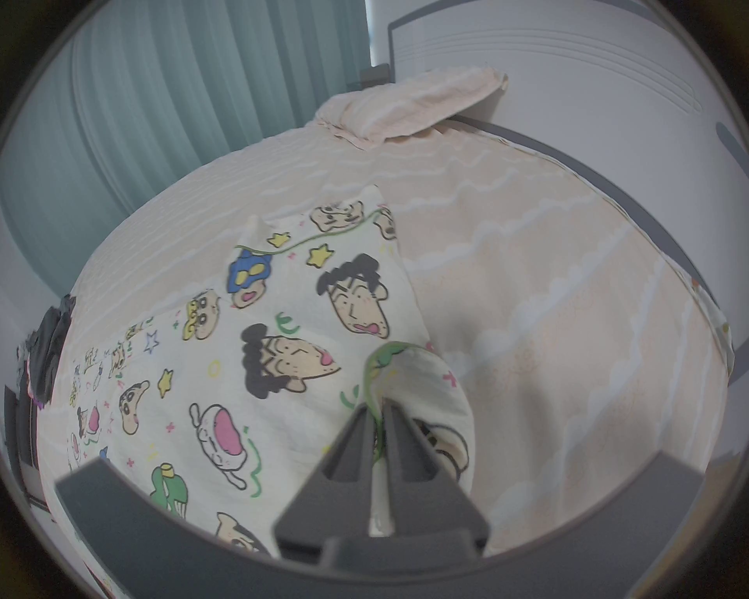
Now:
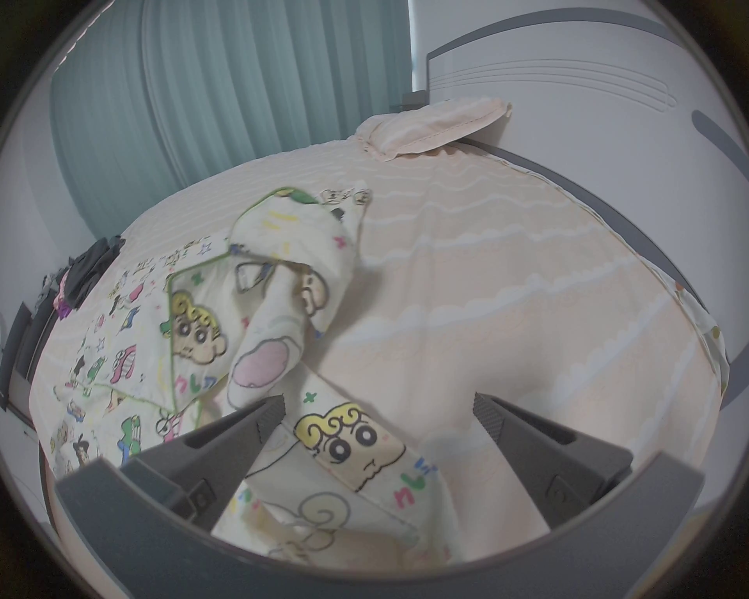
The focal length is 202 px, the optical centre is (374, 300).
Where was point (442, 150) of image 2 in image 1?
[434, 129]
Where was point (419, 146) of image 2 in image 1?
[407, 126]
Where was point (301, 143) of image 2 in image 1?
[252, 138]
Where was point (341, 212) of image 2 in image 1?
[368, 260]
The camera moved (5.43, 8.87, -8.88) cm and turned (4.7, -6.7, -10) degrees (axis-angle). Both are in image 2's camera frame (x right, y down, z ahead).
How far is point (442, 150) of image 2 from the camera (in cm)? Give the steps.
In image 1: (434, 129)
Lens distortion: too large to triangulate
Estimated depth ~ 46.8 cm
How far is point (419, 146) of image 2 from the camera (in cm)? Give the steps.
In image 1: (407, 126)
Lens distortion: too large to triangulate
Estimated depth ~ 44.9 cm
